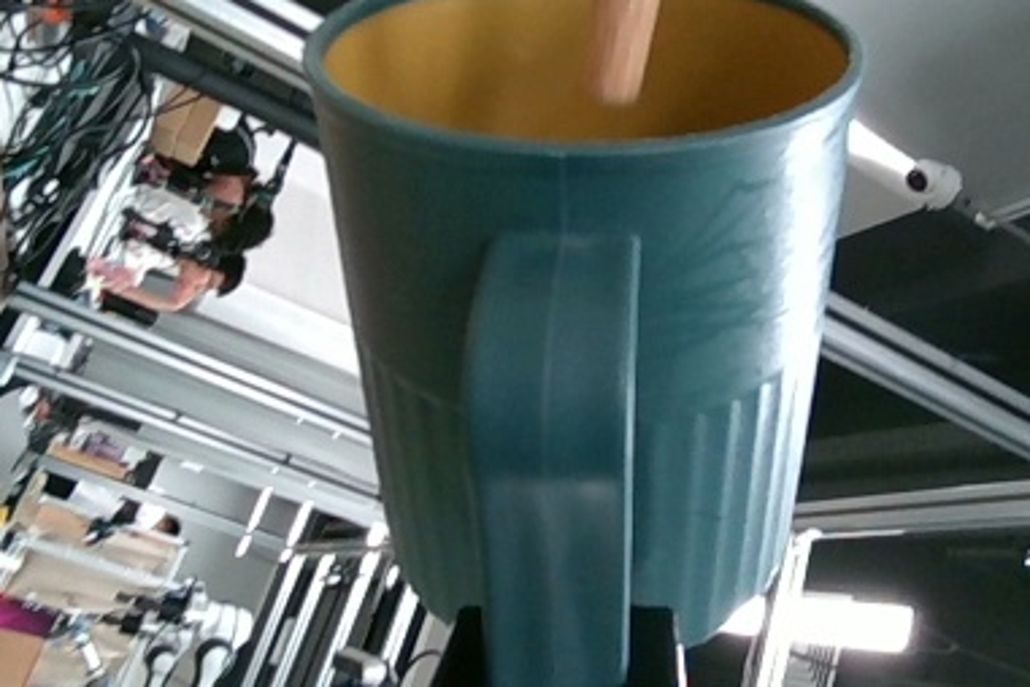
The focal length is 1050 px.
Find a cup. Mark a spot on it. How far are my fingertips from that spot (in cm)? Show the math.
Where the fingertips would meet: at (564, 664), depth: about 16.4 cm
Cup: at (587, 282), depth: about 10.8 cm
Ahead = object depth - fingertip depth = 10.8 - 16.4 = -5.6 cm
Right of the fingertips: about 0.6 cm
Down from the fingertips: about -6.1 cm
Total distance = sqrt(ahead^2 + right^2 + down^2) = sqrt((-5.6)^2 + 0.6^2 + (-6.1)^2) = 8.3 cm
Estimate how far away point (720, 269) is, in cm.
11.7
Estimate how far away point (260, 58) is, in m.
0.724
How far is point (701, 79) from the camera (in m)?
0.174
